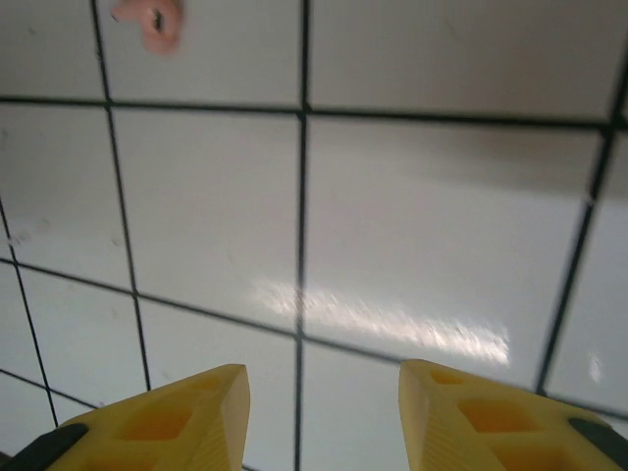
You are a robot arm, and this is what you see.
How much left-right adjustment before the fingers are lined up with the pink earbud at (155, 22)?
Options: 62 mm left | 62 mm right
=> 62 mm left
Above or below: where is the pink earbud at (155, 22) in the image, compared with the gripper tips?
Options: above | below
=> above
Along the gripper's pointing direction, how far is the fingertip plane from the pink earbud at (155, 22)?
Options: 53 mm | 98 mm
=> 98 mm
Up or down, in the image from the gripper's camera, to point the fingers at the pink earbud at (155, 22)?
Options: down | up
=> up
